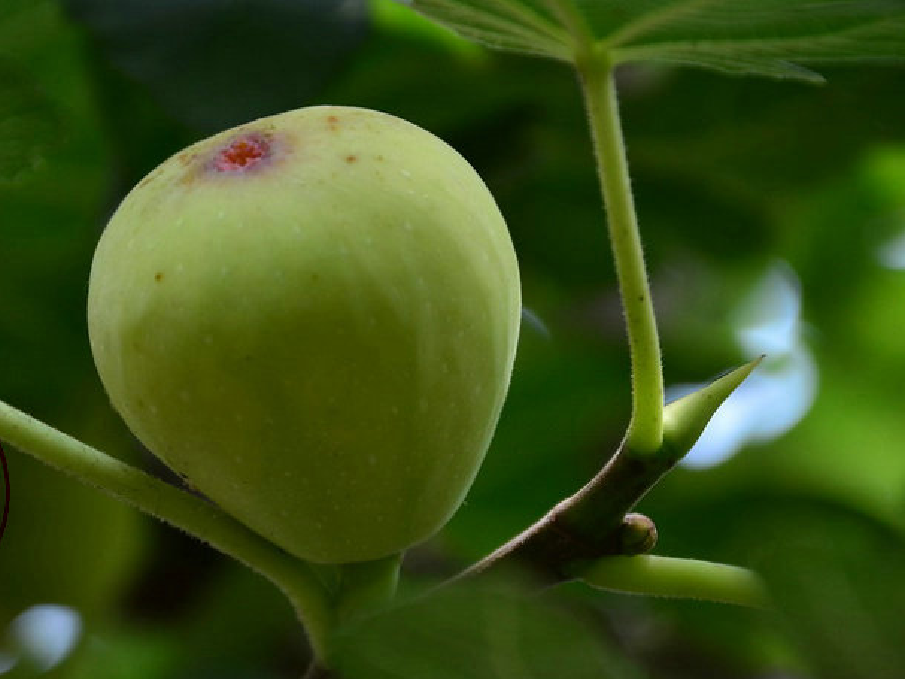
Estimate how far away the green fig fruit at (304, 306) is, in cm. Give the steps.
Edge pixels: (318, 105), (318, 564)
Actual size ≈ 4.7 cm
Apparent size = 564 - 105 = 459 px
Focal length ≈ 5230 px
Depth = focal length × actual size / apparent size = 5230 × 4.7 / 459 = 53.6 cm
